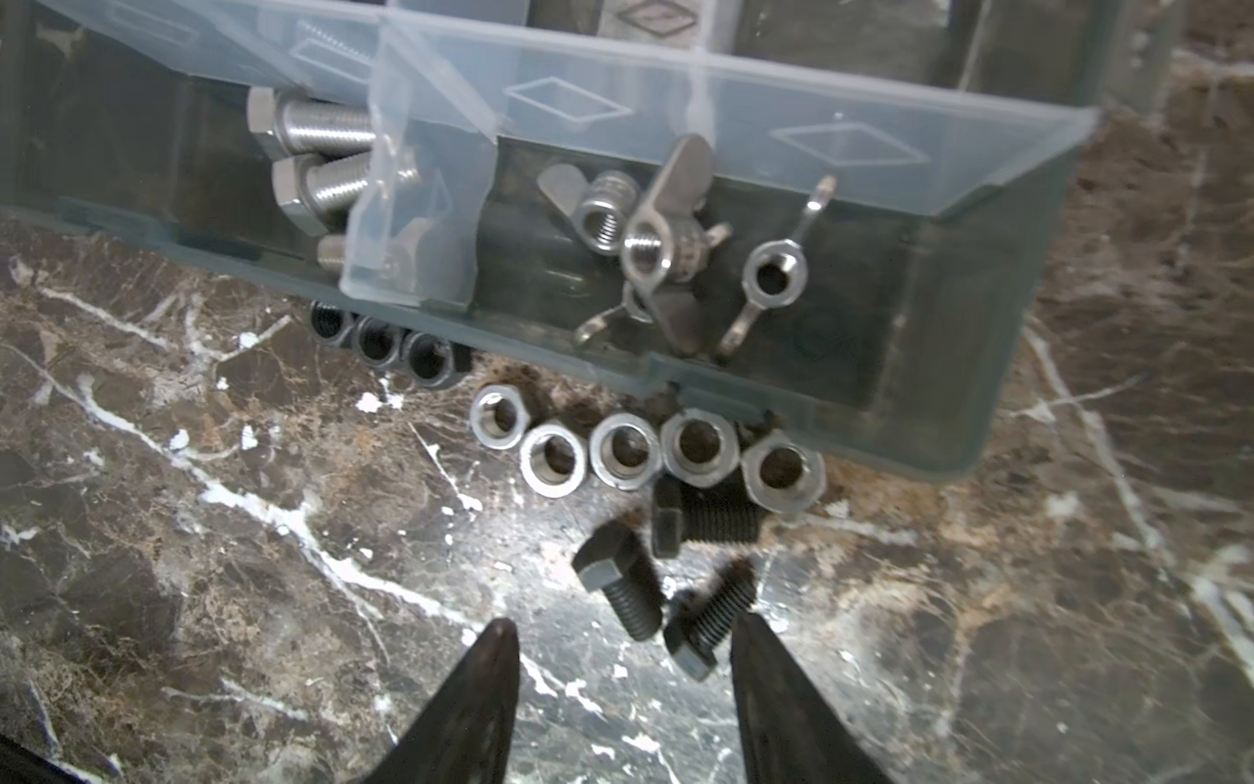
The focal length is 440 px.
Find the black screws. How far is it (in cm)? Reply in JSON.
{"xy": [622, 589], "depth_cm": 14.2}
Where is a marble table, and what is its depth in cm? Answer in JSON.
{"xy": [204, 576], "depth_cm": 20.0}
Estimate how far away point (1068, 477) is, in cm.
12.9
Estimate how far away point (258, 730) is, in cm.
19.8
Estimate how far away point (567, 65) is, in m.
0.100
